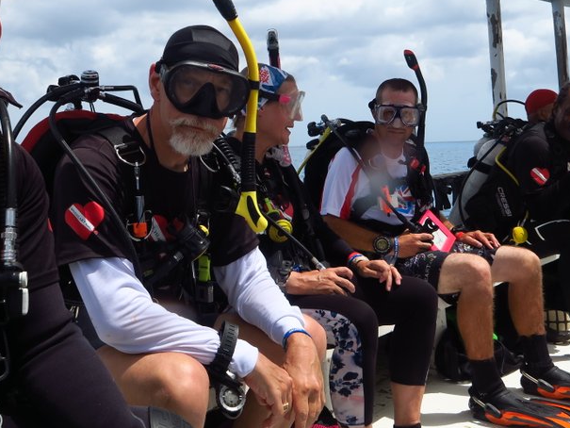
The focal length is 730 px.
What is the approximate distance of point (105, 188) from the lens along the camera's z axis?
2.04 meters

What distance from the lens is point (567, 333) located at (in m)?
4.82

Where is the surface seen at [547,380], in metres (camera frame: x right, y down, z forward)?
(1.26, 0.80, 3.78)

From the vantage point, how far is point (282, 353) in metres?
2.35

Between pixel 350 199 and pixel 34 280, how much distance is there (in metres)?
2.12

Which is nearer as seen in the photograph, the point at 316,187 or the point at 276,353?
the point at 276,353

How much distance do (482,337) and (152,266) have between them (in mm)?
1814

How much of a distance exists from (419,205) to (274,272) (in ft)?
3.53

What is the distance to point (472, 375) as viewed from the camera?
11.5ft

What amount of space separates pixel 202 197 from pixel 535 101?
3848mm

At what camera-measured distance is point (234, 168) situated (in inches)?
96.5

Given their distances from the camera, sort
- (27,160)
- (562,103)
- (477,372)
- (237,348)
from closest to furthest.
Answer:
(27,160) < (237,348) < (477,372) < (562,103)

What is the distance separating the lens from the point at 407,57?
3846 mm

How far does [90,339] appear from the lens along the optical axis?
215cm

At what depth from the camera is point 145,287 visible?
2155mm

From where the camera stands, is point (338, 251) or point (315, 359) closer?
point (315, 359)

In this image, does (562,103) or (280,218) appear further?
(562,103)

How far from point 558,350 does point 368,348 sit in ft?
7.72

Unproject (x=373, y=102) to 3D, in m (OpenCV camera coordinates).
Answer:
(0.44, -0.56, 3.68)

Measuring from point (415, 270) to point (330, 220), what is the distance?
0.46 metres

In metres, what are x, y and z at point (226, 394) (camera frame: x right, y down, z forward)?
(-0.17, 0.50, 2.07)

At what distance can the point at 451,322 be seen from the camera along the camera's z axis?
4.07 m

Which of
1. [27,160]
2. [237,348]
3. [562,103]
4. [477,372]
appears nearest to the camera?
[27,160]
